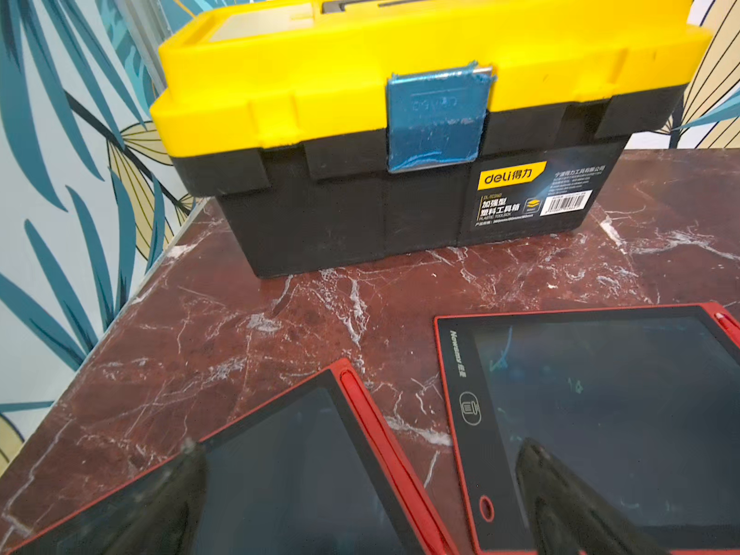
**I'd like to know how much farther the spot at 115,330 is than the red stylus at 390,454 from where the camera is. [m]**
0.08 m

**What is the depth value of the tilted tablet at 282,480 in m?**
0.19 m

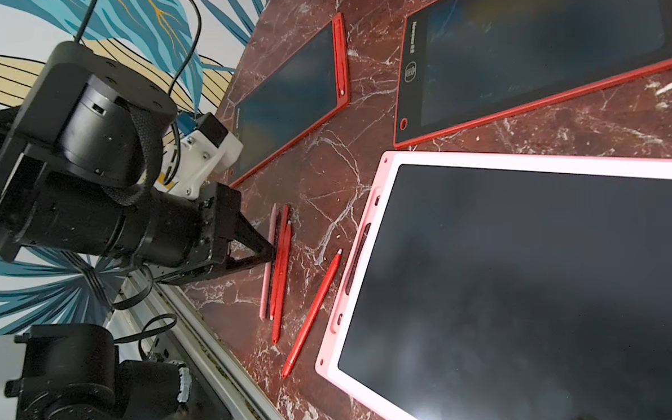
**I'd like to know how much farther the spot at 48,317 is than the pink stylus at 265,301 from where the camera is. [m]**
0.23 m

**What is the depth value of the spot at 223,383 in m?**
0.41 m

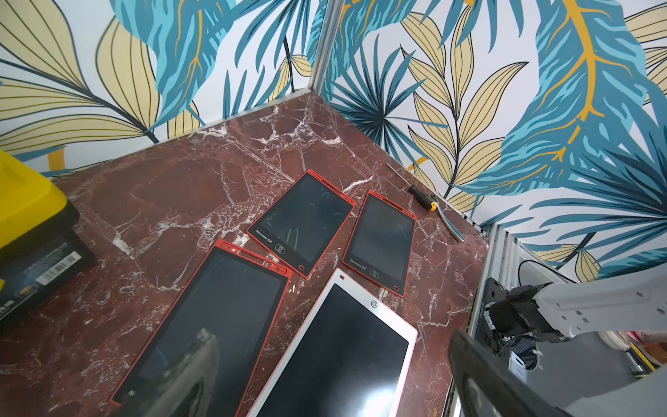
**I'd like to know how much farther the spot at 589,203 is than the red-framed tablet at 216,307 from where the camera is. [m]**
0.21 m

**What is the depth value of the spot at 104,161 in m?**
0.44 m

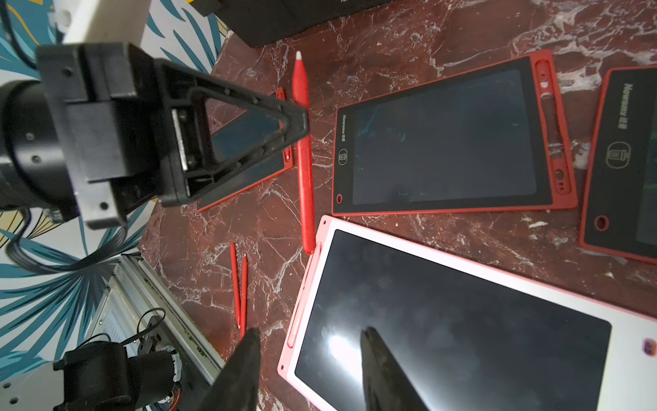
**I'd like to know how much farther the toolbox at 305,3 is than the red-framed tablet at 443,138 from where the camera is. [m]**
0.08 m

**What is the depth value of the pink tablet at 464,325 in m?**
0.24 m

